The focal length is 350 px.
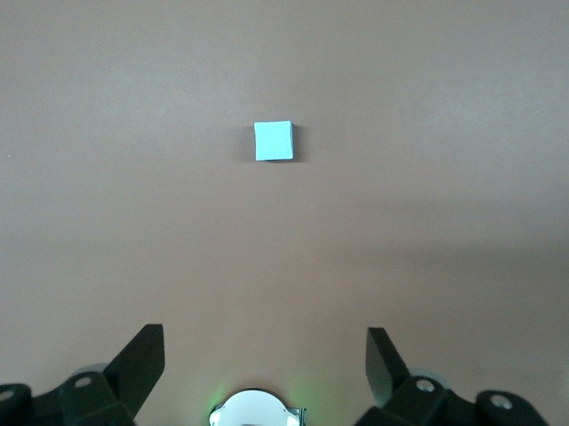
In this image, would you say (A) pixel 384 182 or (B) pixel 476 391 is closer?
(A) pixel 384 182

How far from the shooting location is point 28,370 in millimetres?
726

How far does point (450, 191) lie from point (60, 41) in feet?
2.406

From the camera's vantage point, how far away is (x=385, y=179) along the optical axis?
2.038 feet

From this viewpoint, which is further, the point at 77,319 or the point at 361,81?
the point at 77,319

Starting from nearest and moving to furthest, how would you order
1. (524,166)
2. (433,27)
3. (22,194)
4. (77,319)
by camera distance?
(433,27), (524,166), (22,194), (77,319)

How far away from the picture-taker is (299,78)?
0.589 metres

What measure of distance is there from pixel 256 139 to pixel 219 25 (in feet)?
0.678

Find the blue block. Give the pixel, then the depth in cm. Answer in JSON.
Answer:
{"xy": [274, 141], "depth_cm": 56.2}

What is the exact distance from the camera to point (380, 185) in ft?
2.046

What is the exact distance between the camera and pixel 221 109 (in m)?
0.604

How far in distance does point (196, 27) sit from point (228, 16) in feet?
0.193

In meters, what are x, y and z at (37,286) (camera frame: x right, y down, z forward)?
(-0.500, 0.139, 0.685)

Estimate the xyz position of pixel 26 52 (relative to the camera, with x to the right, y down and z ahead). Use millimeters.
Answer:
(-452, -285, 593)

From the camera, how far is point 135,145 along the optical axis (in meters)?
0.621

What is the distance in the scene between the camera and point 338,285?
66.5 cm

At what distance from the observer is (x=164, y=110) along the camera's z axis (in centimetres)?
60.7

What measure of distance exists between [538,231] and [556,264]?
0.254ft
